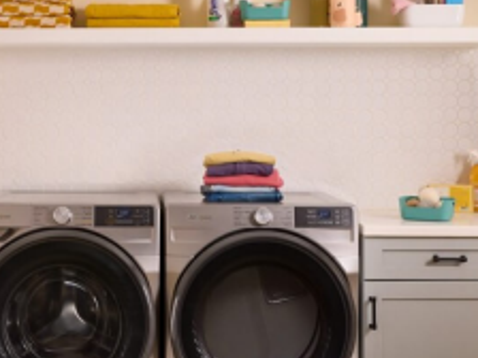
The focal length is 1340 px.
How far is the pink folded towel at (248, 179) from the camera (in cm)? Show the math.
Opposite edges: (203, 177), (282, 179)
Physical span ≈ 25.8 cm
Span in pixels = sqrt((282 - 203)^2 + (179 - 177)^2) = 79 px
Depth = focal length * physical span / span in pixels = 1340 * 25.8 / 79 = 437.6 cm
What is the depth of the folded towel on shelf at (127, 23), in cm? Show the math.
Opposite edges: (85, 22), (179, 22)
Physical span ≈ 33.3 cm
Span in pixels = 179 - 85 = 94 px
Depth = focal length * physical span / span in pixels = 1340 * 33.3 / 94 = 474.7 cm
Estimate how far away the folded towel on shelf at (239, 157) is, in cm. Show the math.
Opposite edges: (203, 158), (274, 157)
Physical span ≈ 23.5 cm
Span in pixels = sqrt((274 - 203)^2 + (158 - 157)^2) = 71 px
Depth = focal length * physical span / span in pixels = 1340 * 23.5 / 71 = 443.5 cm
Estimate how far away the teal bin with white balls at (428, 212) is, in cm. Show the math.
Opposite edges: (399, 208), (454, 208)
Physical span ≈ 18.7 cm
Span in pixels = 454 - 399 = 55 px
Depth = focal length * physical span / span in pixels = 1340 * 18.7 / 55 = 455.6 cm
